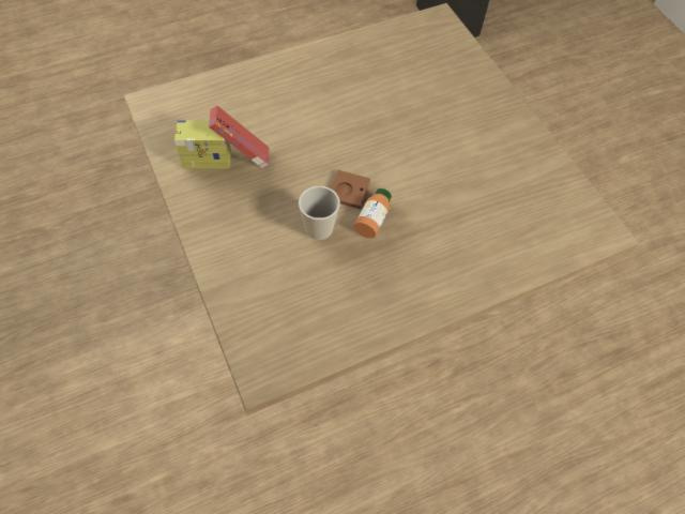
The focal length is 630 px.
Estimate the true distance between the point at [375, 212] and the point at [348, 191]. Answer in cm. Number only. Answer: 9.2
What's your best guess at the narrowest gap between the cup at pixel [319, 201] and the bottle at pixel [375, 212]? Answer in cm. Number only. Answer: 3.4
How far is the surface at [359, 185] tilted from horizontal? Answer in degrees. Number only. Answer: 1
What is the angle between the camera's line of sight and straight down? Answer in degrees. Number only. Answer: 31
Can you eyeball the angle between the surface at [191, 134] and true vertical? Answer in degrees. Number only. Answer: 89
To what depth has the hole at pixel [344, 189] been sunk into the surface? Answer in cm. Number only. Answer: 0.6
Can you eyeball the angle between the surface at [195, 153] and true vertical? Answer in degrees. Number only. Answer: 0
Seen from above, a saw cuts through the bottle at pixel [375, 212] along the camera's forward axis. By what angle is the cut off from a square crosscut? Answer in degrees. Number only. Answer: 66
